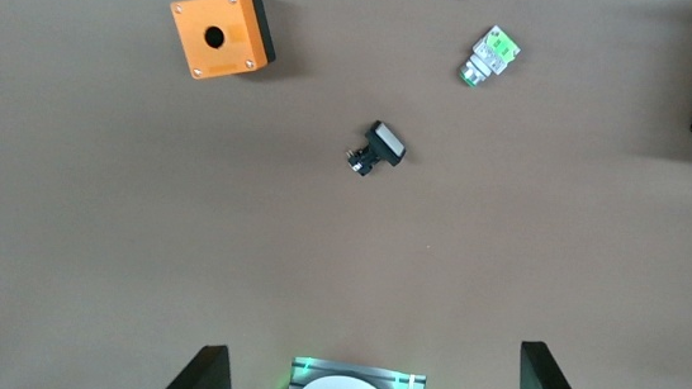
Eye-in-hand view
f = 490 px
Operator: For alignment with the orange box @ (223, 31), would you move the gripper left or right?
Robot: left
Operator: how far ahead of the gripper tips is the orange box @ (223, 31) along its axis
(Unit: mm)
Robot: about 343mm
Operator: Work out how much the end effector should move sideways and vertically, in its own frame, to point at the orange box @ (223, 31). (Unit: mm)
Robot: left 177mm, up 171mm
